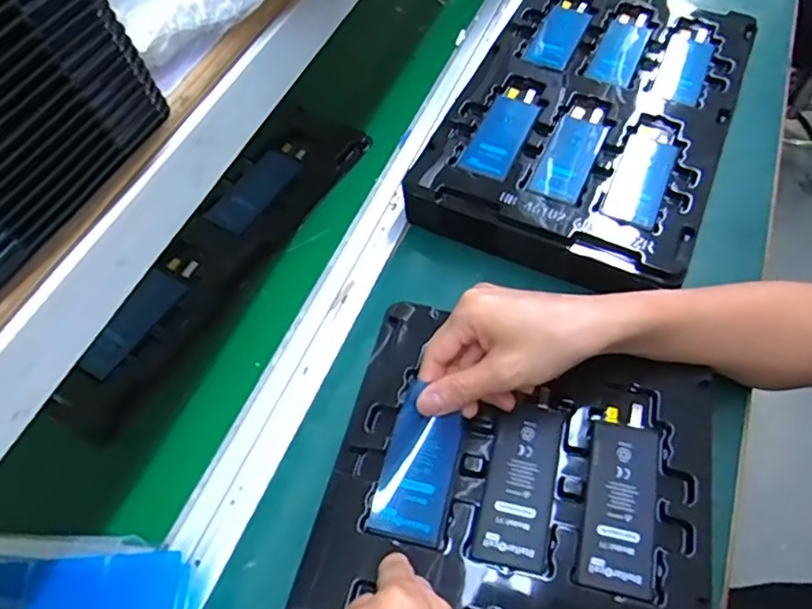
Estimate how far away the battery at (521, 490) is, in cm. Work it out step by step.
Opposite edges: (538, 406), (505, 567)
Physical size ~ 10.2 cm
Size in the image = sqrt((538 - 505)**2 + (567 - 406)**2) = 164 px
Focal length ~ 610 px
Distance = focal length * physical size / size in the image = 610 * 10.2 / 164 = 37.9 cm
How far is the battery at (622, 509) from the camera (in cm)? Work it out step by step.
Opposite edges: (633, 426), (612, 593)
Physical size ~ 10.4 cm
Size in the image = sqrt((633 - 612)**2 + (593 - 426)**2) = 168 px
Distance = focal length * physical size / size in the image = 610 * 10.4 / 168 = 37.8 cm
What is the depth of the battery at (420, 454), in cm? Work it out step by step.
Opposite edges: (422, 383), (378, 534)
Physical size ~ 9.8 cm
Size in the image = sqrt((422 - 378)**2 + (534 - 383)**2) = 157 px
Distance = focal length * physical size / size in the image = 610 * 9.8 / 157 = 38.1 cm
